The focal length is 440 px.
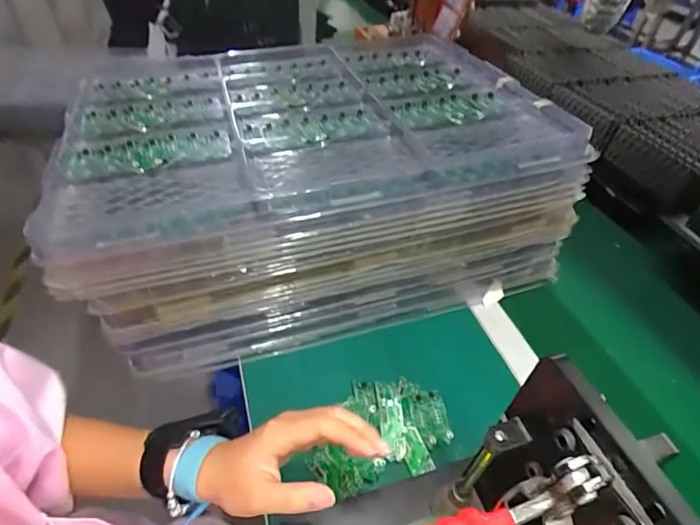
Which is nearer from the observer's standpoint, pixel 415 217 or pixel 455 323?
pixel 415 217

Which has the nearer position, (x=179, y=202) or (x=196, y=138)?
(x=179, y=202)

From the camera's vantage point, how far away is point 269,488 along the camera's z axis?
0.977 feet

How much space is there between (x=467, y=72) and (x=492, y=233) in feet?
0.830

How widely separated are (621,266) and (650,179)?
0.544 ft

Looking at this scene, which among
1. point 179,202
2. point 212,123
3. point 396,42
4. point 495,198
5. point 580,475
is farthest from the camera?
point 396,42

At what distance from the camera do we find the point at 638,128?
775 mm

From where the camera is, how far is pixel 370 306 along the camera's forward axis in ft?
1.703

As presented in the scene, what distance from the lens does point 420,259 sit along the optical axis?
0.494m

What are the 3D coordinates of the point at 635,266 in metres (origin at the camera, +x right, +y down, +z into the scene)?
(0.456, 0.006, 0.698)

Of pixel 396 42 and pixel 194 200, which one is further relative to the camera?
pixel 396 42

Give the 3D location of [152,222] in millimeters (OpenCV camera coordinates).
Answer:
(-179, -36, 395)

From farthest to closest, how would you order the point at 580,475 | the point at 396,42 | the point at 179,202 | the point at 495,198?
the point at 396,42 → the point at 495,198 → the point at 179,202 → the point at 580,475

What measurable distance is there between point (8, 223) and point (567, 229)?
1.757m

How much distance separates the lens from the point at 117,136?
51.0 centimetres

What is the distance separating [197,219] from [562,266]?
0.606 metres

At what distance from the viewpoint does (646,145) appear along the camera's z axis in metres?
0.745

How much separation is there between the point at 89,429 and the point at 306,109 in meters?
0.409

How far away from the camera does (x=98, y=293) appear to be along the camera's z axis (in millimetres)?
386

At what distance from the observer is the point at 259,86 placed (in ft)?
1.978

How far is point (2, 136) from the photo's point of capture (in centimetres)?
137.7

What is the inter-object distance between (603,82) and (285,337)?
884mm

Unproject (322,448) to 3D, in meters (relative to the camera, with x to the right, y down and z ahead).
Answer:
(-0.026, 0.180, 0.422)
